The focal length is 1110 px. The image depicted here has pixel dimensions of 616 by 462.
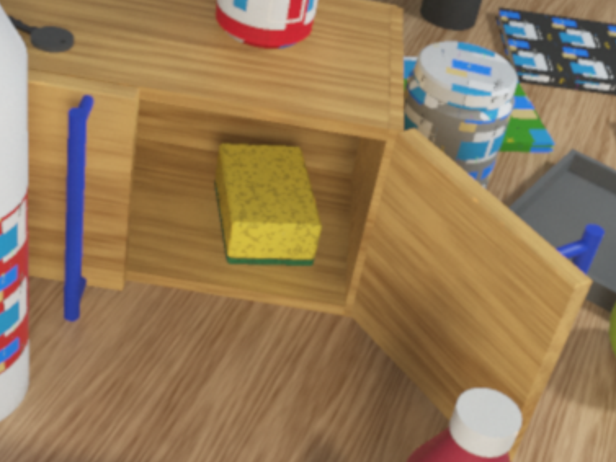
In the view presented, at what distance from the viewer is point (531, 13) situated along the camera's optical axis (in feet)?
3.913

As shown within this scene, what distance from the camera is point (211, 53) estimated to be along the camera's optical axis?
0.730 metres

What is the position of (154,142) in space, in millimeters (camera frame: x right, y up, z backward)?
(-125, 71, -903)

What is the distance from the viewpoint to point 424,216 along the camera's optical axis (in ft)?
2.269

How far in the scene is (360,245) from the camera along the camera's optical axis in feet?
2.463

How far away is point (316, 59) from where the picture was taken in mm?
746

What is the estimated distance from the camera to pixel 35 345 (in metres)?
0.719

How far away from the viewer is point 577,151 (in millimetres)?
979

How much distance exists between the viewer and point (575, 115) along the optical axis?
3.497 feet

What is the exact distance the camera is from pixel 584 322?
2.717 ft

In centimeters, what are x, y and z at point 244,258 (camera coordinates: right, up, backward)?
(-4.6, -2.0, -79.9)

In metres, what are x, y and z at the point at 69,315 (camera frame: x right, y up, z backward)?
(-0.160, -0.057, -0.738)
